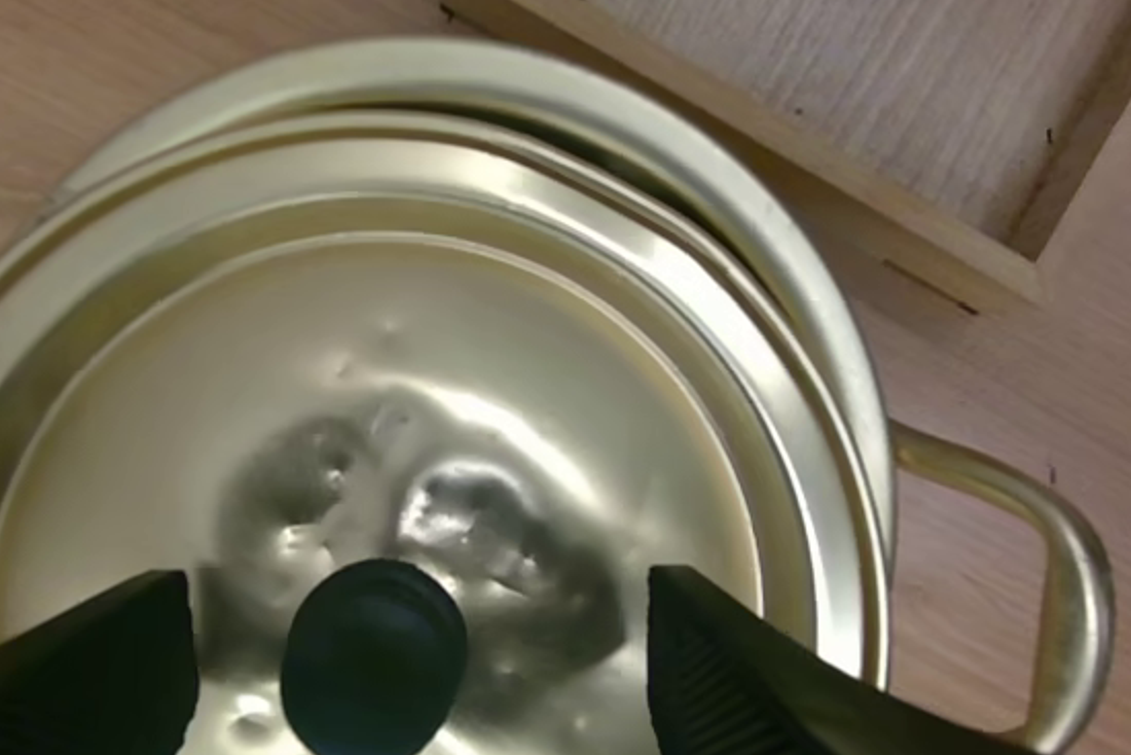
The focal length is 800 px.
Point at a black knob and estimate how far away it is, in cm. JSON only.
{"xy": [375, 661], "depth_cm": 11.7}
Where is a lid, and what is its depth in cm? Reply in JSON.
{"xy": [449, 424], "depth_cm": 13.8}
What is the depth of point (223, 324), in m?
0.14
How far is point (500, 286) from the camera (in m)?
0.14
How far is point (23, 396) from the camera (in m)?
0.13
